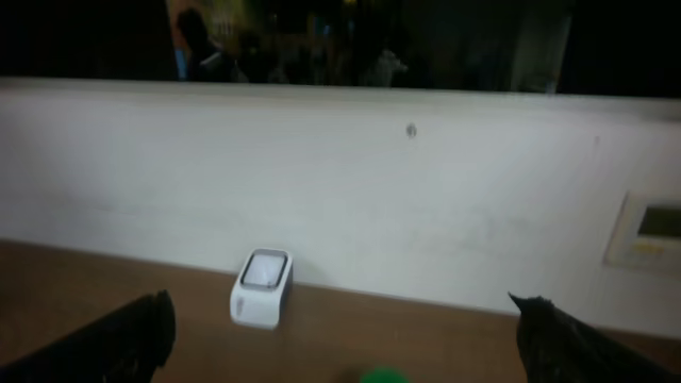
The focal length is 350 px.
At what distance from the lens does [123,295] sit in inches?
26.78

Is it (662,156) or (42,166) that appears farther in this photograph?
(42,166)

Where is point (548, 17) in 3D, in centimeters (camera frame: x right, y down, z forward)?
(30.9, -25.3, 50.1)

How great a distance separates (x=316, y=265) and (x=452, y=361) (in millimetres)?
301

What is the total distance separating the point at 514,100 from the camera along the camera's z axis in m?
0.530

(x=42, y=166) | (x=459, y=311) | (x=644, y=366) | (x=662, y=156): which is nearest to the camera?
(x=644, y=366)

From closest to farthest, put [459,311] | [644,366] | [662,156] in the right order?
[644,366]
[662,156]
[459,311]

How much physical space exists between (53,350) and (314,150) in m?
0.564

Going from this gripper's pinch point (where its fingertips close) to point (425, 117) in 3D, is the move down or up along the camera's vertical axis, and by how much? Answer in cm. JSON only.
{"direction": "up", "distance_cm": 15.3}

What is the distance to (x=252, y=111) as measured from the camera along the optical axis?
0.615 m

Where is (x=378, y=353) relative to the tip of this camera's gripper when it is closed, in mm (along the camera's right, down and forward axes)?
(67, 232, 467)

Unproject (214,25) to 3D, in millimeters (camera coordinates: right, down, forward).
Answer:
(-216, -290, 602)

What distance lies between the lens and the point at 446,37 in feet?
1.766

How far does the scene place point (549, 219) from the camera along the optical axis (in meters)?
0.577

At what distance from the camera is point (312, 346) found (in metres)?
0.572

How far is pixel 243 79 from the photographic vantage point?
62.7 centimetres

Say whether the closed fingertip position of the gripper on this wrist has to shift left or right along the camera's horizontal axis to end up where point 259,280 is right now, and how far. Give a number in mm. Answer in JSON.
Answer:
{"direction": "left", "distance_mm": 141}

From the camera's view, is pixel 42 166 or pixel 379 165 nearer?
pixel 379 165

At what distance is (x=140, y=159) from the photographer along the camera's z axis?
27.63 inches

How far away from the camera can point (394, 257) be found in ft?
2.175

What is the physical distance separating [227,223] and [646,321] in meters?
0.799

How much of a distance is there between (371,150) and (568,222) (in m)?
0.350

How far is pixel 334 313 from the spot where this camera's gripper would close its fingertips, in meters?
0.586

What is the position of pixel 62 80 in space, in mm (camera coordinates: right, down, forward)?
(-556, -222, 691)

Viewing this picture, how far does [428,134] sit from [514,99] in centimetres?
13.9

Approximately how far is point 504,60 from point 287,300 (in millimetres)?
569
